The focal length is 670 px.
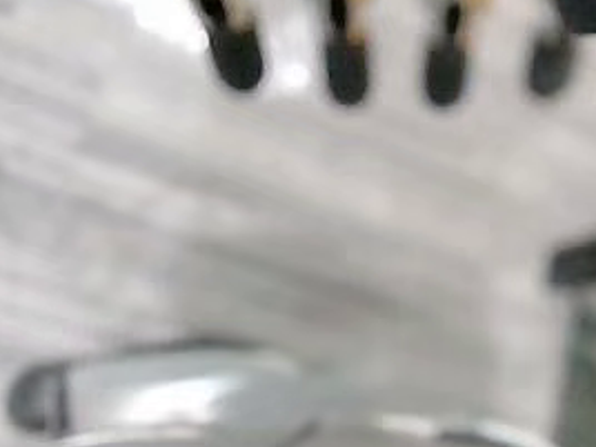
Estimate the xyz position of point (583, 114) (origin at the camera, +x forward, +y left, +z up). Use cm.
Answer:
(67.7, -30.0, 11.5)

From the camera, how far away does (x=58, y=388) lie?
49.6cm

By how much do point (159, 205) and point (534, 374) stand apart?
1.192 ft

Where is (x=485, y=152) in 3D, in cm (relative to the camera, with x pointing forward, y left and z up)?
(63.5, -18.3, 7.0)

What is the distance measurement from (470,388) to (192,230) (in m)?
0.28

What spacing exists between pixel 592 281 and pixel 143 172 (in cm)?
42.4

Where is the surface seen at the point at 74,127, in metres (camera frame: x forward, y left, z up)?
(0.540, 0.170, 0.074)

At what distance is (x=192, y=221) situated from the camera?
21.53 inches

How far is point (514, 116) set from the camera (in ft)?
2.14

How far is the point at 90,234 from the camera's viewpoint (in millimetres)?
526

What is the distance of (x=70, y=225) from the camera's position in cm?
52.3

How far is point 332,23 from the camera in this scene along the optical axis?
18.0 cm

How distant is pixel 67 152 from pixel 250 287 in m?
0.17

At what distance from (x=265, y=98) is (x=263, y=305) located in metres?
0.18

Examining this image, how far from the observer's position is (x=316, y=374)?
0.55 m

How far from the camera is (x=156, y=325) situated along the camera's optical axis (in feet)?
1.71

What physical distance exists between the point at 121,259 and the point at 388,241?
0.22 metres

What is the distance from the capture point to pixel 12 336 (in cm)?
49.6
